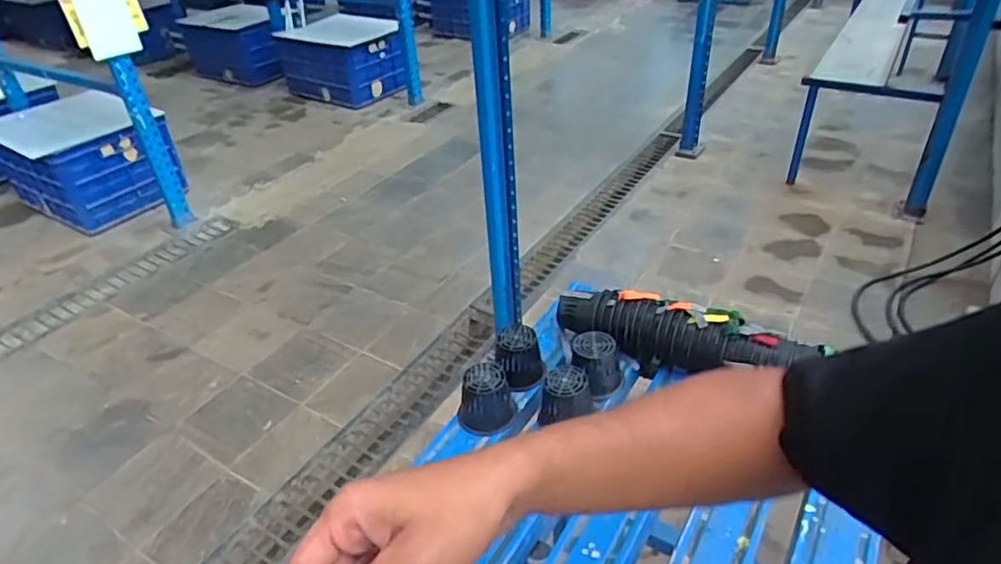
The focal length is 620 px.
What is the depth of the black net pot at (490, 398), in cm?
80.4
